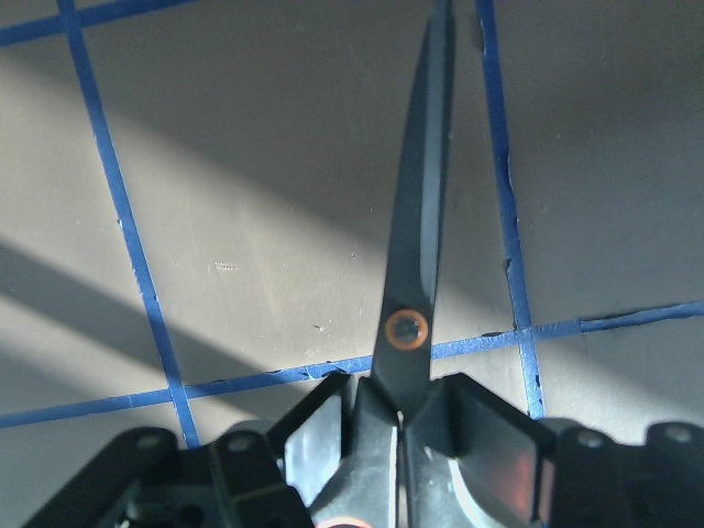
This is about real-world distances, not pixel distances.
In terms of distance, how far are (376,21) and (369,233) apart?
0.408 feet

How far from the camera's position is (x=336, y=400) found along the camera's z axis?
0.129 metres

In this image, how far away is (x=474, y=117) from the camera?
30.8 cm

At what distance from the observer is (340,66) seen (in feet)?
0.995

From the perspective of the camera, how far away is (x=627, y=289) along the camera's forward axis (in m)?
0.327

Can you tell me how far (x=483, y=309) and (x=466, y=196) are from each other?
2.92 inches

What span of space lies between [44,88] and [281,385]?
0.237 metres

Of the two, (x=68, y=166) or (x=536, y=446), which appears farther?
(x=68, y=166)

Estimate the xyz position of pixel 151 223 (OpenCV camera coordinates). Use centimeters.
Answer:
(-13.3, -2.5, 32.6)

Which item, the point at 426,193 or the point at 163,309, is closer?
the point at 426,193

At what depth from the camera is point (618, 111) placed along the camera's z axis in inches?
12.01

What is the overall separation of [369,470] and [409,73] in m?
0.240

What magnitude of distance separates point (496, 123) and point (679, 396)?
0.219 metres

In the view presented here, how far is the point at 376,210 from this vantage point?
0.320 m

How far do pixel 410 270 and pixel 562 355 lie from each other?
0.248m

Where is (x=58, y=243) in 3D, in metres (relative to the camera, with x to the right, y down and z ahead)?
(-0.195, -0.012, 0.332)

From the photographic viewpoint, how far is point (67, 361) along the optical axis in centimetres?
34.8

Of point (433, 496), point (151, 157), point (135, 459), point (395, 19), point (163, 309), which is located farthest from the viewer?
point (163, 309)

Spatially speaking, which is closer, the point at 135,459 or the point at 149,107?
the point at 135,459

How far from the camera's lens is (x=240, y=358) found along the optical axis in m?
0.344

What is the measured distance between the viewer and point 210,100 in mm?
310

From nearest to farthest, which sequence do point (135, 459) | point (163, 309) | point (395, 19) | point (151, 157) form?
1. point (135, 459)
2. point (395, 19)
3. point (151, 157)
4. point (163, 309)

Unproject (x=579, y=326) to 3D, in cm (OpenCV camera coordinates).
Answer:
(14.1, 4.1, 33.3)
